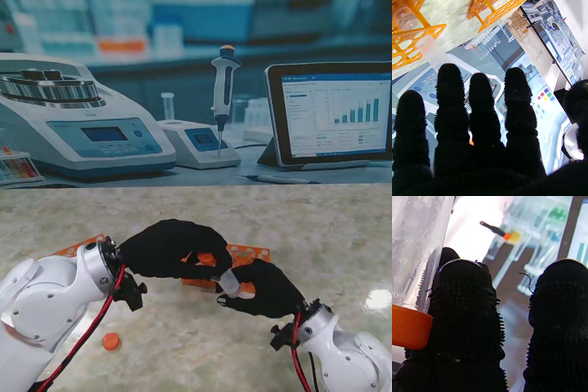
Distance of the orange cap at x=404, y=326 relative to the spot at x=416, y=216?
A) 5 cm
B) 3 cm
A) 5 cm
please estimate depth for the orange cap at x=404, y=326
A) 16 cm
B) 11 cm
B) 11 cm
Now determine: the spot at x=529, y=261 or the spot at x=416, y=216, which is farther from the camera?
A) the spot at x=529, y=261
B) the spot at x=416, y=216
A) the spot at x=529, y=261
